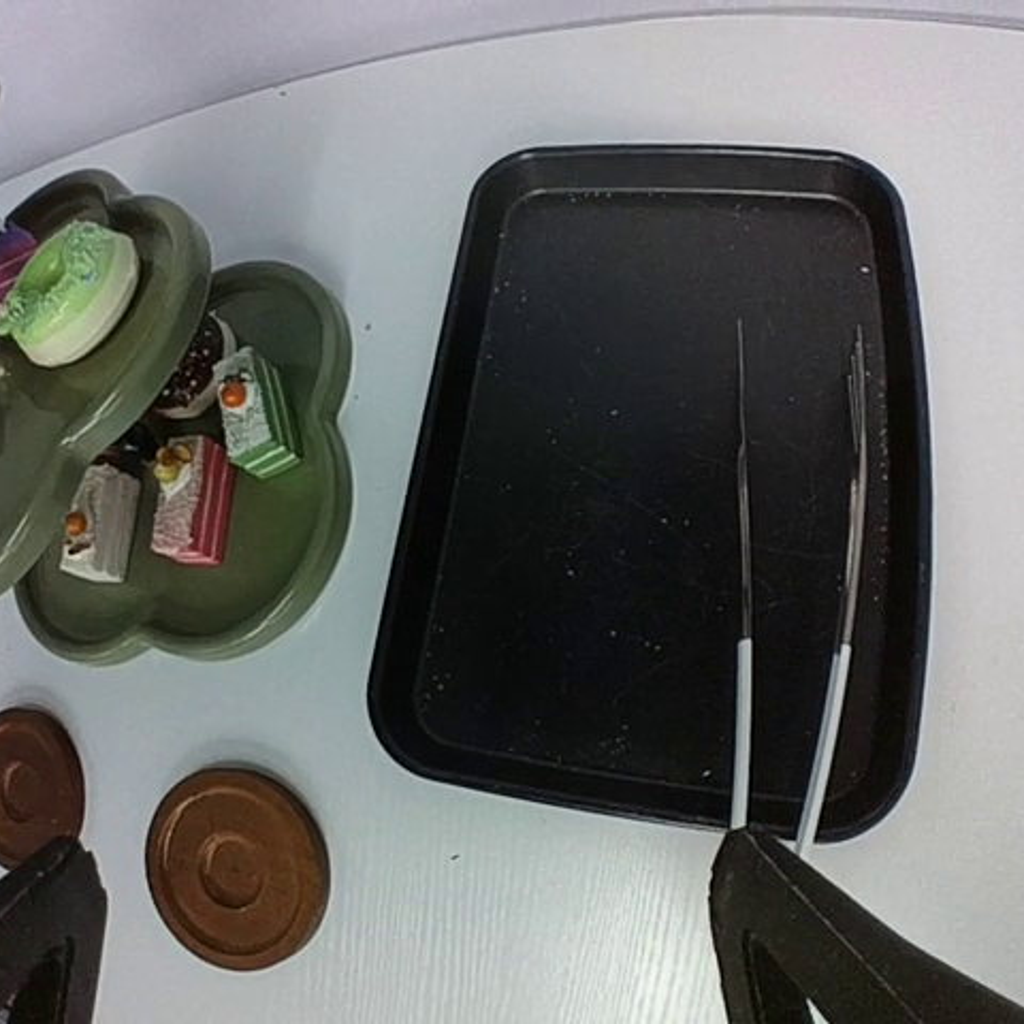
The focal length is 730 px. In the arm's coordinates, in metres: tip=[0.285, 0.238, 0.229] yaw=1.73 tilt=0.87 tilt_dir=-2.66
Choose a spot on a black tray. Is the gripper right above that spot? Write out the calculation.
Black tray: at (562, 624)
Where the gripper would land: (592, 801)
Gap right in the picture ≈ -0.012 m
Gap up in the picture ≈ 0.080 m
Picture right, in the arm's axes = (cos(yaw), sin(yaw)) = (cos(1.73), sin(1.73)) = (-0.159, 0.987)
Picture up, in the arm's axes = (-sin(yaw), cos(yaw)) = (-0.987, -0.159)
Move = gap right · picture right + gap up · picture up = -0.012 · (-0.159, 0.987) + 0.080 · (-0.987, -0.159) = (-0.077, -0.025) m
Target = tip + move = (0.285, 0.238) + (-0.077, -0.025) = (0.208, 0.213) m
Length of the move = √((-0.077)² + (-0.025)²) = 0.081 m
Lined up (within 0.02 m)? 0.081 ≥ 0.02, so no
